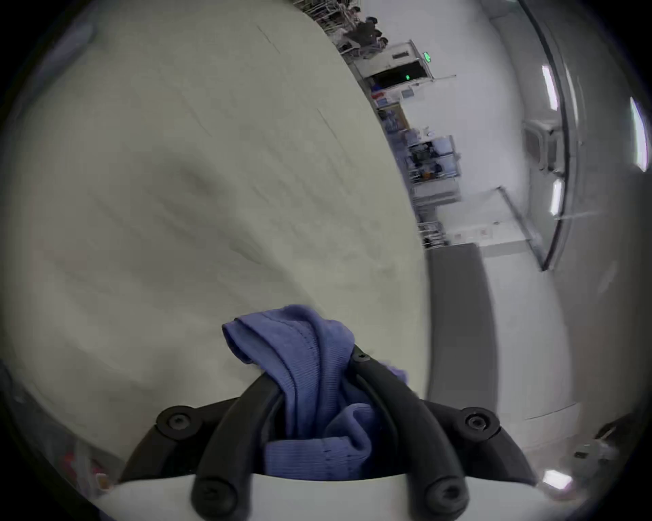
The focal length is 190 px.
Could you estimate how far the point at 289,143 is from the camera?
26.8 cm

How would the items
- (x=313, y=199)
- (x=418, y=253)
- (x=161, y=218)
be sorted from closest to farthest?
(x=161, y=218) < (x=313, y=199) < (x=418, y=253)

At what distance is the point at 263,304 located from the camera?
199mm

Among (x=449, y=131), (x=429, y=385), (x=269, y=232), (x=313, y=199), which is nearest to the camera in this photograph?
(x=269, y=232)

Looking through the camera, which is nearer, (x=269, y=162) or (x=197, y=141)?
(x=197, y=141)

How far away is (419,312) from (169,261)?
1088 millimetres

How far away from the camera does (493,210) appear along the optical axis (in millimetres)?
5797

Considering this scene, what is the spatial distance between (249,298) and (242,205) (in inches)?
3.92

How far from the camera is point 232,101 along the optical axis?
0.177 m

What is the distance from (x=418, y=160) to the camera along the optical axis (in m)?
5.848

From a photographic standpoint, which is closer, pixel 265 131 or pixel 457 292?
pixel 265 131

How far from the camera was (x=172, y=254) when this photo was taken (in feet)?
0.419

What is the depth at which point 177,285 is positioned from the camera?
129 millimetres

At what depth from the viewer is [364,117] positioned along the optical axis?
72.2 cm

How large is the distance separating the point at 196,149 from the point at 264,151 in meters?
0.099

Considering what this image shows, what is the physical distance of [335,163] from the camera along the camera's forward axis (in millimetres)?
391

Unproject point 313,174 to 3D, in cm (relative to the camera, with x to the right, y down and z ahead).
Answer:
(-2.2, -15.1, 31.4)

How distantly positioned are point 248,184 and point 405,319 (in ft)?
2.357

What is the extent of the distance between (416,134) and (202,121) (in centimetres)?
659.2

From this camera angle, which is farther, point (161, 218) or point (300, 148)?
point (300, 148)

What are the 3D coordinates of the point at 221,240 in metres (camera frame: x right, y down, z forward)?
(-0.101, -0.020, 0.169)

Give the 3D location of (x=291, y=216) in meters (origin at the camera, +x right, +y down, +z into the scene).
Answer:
(-0.047, -0.061, 0.257)

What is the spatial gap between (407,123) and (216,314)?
6646mm
